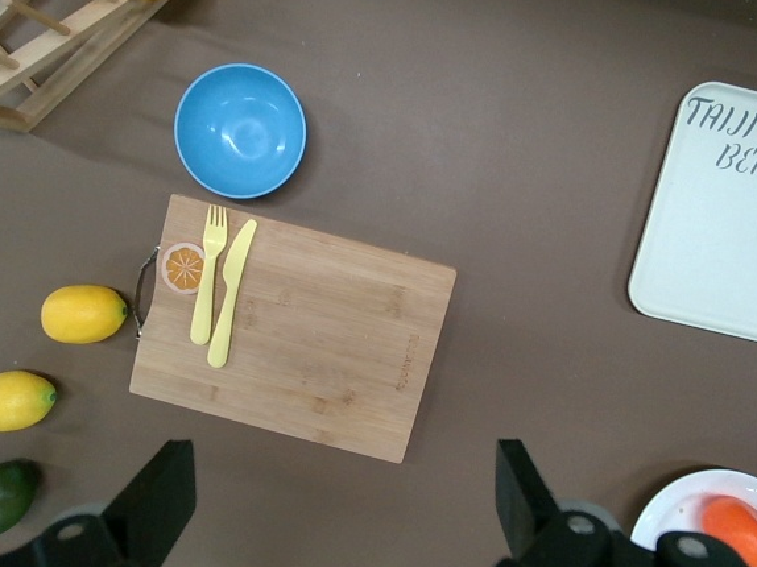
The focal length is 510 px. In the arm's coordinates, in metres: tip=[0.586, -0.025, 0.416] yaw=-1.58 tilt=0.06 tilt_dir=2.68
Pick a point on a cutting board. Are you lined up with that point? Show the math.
Cutting board: pixel (338, 317)
Where the gripper would land: (379, 261)
Gap right in the picture ~ -0.047 m
Gap up in the picture ~ -0.062 m
Picture right, in the arm's axes = (cos(yaw), sin(yaw)) = (cos(-1.58), sin(-1.58)) = (-0.009, -1.000)
Picture up, in the arm's axes = (-sin(yaw), cos(yaw)) = (1.000, -0.009)
Move = gap right * picture right + gap up * picture up = -0.047 * (-0.009, -1.000) + (-0.062) * (1.000, -0.009) = (-0.062, 0.048) m
New position = tip + move = (0.586, -0.025) + (-0.062, 0.048) = (0.524, 0.023) m
Length of the move = sqrt((-0.062)**2 + 0.048**2) = 0.078 m
Lined up (within 0.02 m)? 0.078 >= 0.02, so no
